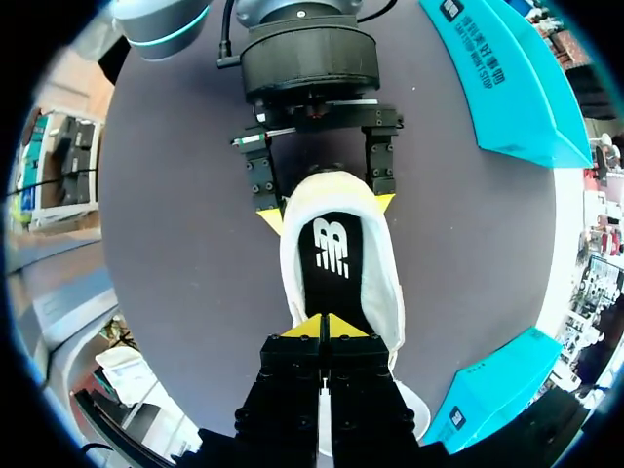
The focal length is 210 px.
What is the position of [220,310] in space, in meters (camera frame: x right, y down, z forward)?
(-0.138, 0.093, 0.235)

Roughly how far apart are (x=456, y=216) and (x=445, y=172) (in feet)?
0.201

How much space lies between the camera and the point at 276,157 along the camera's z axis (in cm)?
20.8

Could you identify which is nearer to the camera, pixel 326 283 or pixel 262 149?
pixel 262 149

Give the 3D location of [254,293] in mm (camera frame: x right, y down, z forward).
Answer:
(-86, 65, 233)

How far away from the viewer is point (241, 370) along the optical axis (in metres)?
0.254

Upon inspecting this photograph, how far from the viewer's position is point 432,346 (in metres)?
0.267

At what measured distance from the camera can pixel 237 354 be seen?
0.815ft

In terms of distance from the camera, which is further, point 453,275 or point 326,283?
point 453,275

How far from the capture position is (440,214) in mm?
230

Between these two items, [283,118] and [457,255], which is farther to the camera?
[457,255]

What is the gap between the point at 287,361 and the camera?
7.1 cm

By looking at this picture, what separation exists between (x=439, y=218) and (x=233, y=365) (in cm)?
36.2

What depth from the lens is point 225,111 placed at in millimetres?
193

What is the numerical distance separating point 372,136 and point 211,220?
0.641 ft

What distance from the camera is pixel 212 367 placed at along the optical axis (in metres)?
0.252

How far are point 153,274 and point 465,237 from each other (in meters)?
0.451

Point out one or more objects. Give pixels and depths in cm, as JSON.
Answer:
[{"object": "black insole", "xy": [332, 255], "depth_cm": 18.6}]
